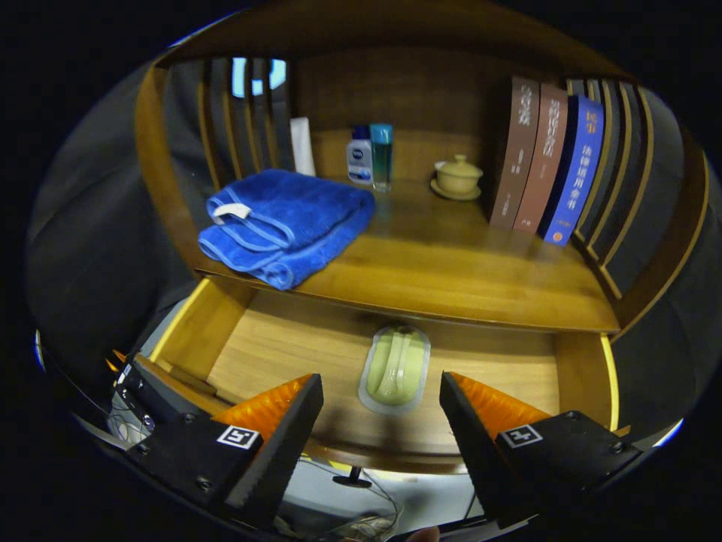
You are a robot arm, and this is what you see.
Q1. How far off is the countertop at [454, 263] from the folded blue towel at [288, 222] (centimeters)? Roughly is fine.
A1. 18 centimetres

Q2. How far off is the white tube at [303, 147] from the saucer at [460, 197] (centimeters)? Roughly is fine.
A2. 29 centimetres

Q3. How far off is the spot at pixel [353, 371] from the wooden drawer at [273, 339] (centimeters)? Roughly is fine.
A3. 13 centimetres

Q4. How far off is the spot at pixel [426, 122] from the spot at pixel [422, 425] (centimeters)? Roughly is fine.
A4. 53 centimetres

